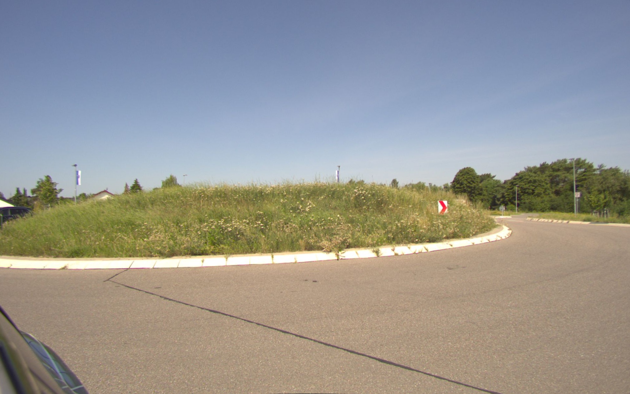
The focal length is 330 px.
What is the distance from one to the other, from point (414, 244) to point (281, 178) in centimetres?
926

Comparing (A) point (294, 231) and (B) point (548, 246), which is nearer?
(A) point (294, 231)

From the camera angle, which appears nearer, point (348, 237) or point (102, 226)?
point (348, 237)

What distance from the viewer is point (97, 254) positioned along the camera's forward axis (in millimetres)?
7911

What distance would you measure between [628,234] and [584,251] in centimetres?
675

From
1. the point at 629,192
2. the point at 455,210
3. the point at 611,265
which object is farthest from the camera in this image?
the point at 629,192

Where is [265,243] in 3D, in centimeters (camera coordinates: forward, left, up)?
(808, 110, -115)

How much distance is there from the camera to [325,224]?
28.6ft

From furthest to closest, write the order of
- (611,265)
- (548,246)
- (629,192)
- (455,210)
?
1. (629,192)
2. (455,210)
3. (548,246)
4. (611,265)

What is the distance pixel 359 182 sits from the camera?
13795mm

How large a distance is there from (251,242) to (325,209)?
3819 millimetres

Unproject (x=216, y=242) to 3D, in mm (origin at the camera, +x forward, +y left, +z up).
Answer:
(8106, 2318, -1113)

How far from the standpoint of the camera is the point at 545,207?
70.0 m

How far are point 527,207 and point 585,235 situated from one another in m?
75.4

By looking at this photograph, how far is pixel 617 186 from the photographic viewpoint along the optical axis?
215 feet

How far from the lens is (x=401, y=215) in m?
9.67

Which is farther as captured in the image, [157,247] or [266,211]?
[266,211]

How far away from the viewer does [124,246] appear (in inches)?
313

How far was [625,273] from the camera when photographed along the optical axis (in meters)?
6.08

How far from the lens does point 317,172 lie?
50.9ft

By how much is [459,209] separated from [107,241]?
1051cm

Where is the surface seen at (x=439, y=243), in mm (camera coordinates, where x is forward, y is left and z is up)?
(9027, -3574, -1277)

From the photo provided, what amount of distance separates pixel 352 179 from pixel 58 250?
407 inches
